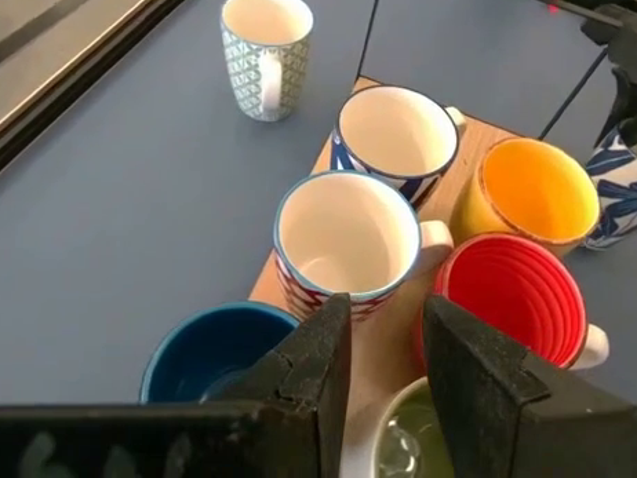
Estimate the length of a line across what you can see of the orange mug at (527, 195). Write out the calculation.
Physical span ≈ 9.1 cm
Edge pixels: (463, 188), (599, 203)
Span in pixels = √((599 - 463)² + (203 - 188)²) = 137 px
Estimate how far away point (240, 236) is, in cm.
40.9
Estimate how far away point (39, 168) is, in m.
0.411
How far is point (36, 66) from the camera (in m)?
1.572
